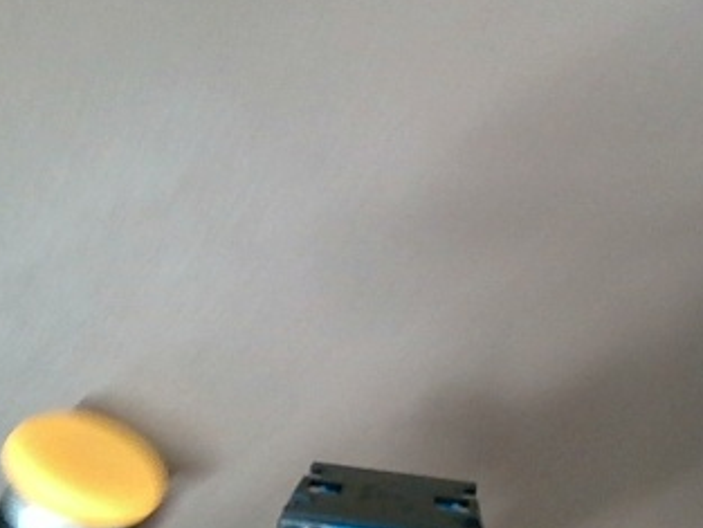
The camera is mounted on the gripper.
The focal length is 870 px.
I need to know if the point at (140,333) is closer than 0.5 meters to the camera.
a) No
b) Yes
b
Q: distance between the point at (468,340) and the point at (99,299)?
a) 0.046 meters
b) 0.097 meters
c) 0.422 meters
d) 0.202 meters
b
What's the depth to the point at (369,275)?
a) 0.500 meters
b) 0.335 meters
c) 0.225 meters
c
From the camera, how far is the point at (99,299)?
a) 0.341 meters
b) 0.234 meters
b
